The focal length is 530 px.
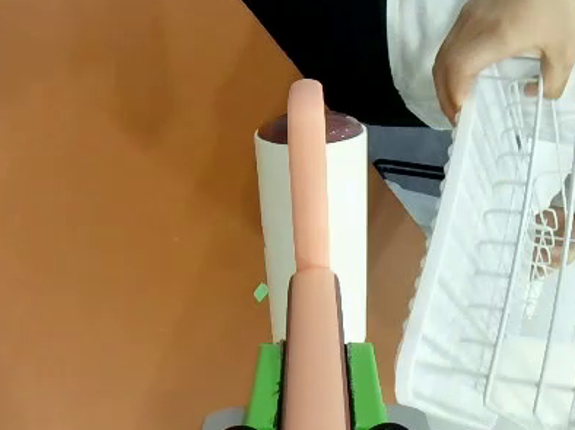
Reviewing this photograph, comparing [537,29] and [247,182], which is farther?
[247,182]

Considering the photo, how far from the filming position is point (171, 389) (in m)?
0.485

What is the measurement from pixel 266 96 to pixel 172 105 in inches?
4.63

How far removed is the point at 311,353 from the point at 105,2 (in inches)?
13.89

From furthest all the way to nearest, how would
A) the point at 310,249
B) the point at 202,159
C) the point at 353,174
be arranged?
1. the point at 202,159
2. the point at 353,174
3. the point at 310,249

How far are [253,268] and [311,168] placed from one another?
1.336 feet

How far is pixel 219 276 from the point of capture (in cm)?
51.4

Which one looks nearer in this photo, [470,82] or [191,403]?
[470,82]

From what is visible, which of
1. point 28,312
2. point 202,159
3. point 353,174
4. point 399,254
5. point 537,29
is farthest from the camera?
point 399,254

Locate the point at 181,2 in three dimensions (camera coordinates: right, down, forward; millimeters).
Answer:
(-93, -186, 431)

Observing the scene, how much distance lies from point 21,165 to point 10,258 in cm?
6.8

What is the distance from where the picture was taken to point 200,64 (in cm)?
46.0

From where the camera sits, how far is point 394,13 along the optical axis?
0.573m

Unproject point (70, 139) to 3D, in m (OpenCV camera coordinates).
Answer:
(-0.164, -0.058, 0.376)

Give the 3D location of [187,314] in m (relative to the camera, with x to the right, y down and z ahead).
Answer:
(-0.095, 0.093, 0.489)

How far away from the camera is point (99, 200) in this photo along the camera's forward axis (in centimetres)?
40.3

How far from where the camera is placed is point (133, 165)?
0.423 meters

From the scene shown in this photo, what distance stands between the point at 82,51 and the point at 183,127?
118 millimetres

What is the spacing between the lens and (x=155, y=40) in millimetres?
419

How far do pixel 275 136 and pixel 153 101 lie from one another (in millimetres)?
281

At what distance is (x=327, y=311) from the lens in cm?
14.3

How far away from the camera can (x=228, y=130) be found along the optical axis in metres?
0.497
